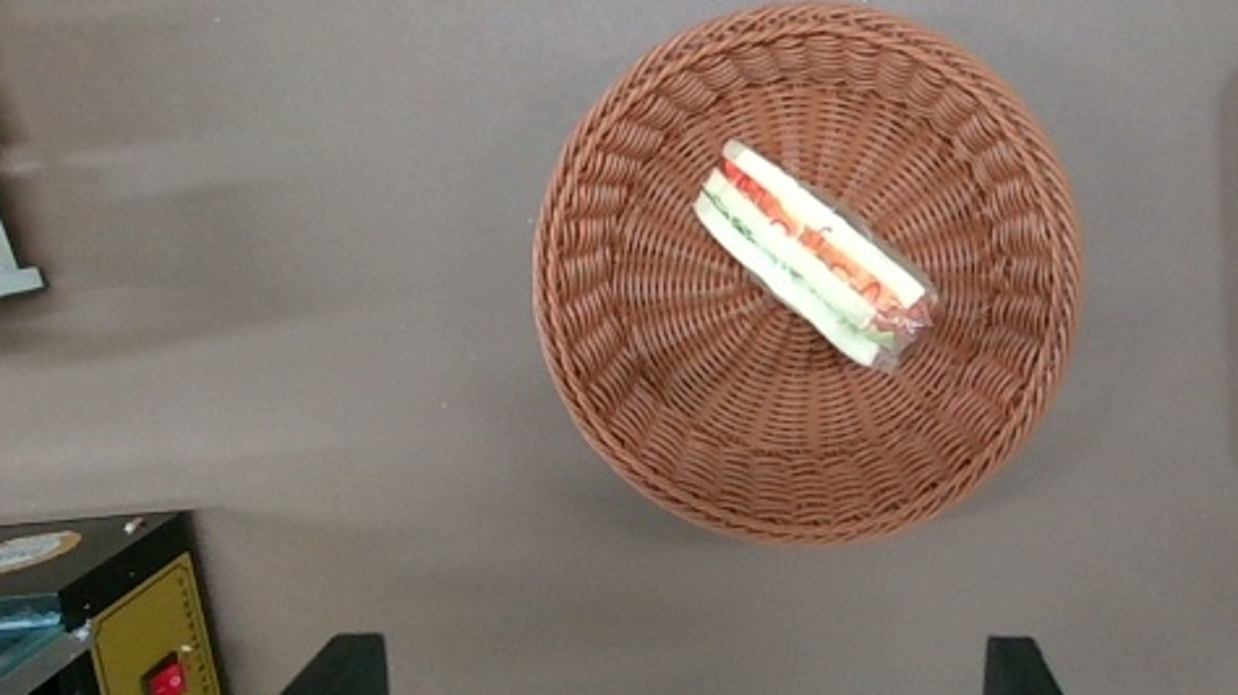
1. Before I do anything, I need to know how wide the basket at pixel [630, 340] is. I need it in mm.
290 mm.
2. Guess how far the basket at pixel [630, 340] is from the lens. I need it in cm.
58.8 cm.
